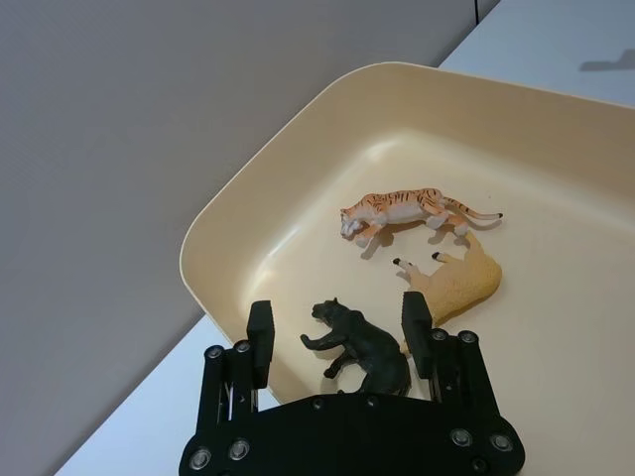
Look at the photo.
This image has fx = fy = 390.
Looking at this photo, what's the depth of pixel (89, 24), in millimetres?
200mm
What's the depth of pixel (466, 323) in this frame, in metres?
0.257m
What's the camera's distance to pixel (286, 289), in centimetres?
31.7cm
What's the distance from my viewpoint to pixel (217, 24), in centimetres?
24.5cm
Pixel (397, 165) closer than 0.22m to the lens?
no
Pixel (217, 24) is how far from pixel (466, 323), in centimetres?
25.1cm
